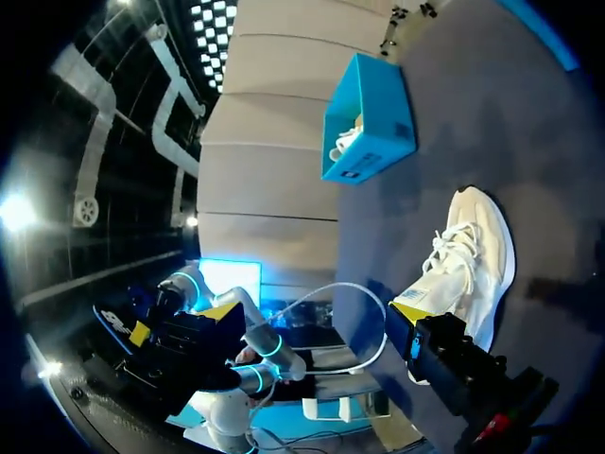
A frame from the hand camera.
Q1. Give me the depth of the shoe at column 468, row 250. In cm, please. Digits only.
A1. 18.8

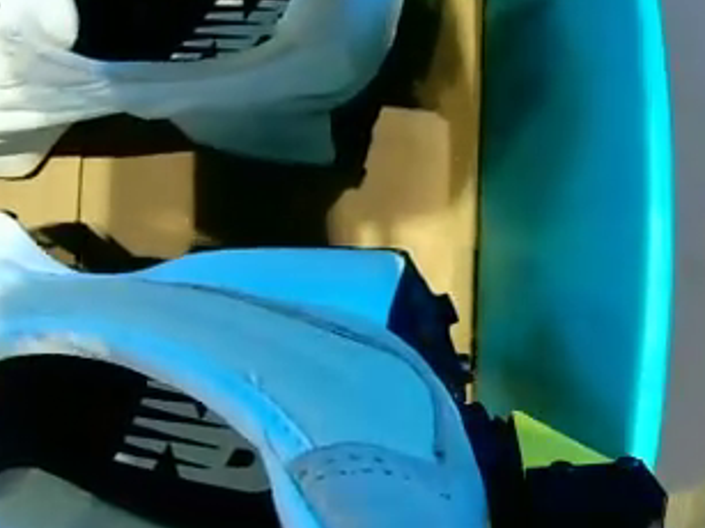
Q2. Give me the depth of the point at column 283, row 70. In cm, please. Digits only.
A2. 14.3

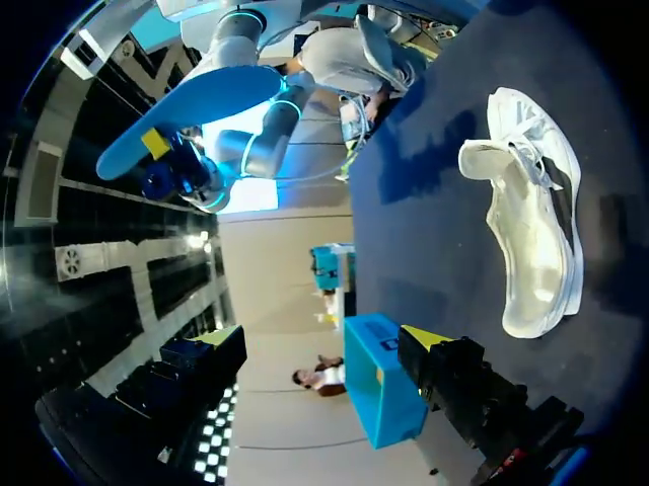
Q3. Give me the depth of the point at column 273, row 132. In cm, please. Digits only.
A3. 40.6

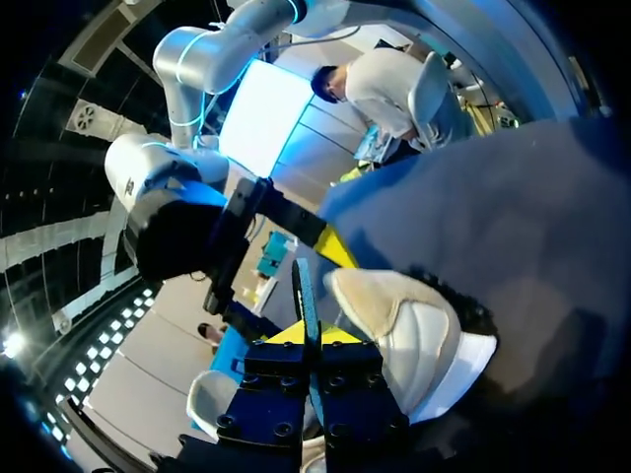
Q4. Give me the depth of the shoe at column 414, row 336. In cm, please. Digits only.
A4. 8.4

